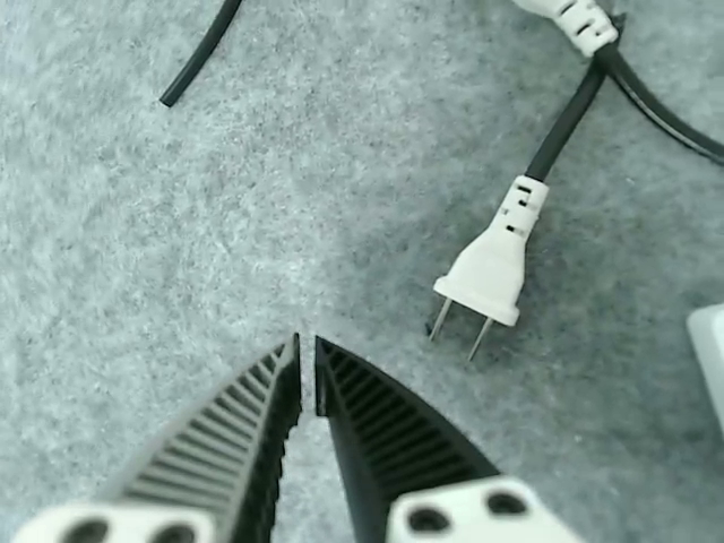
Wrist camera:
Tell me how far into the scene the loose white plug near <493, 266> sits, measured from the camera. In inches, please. 5.1
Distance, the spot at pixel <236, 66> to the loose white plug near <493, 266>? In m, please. 0.101
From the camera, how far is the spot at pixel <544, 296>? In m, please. 0.135
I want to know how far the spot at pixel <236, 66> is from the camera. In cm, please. 16.0
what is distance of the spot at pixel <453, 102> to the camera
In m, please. 0.142
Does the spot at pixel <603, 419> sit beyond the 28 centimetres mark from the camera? no
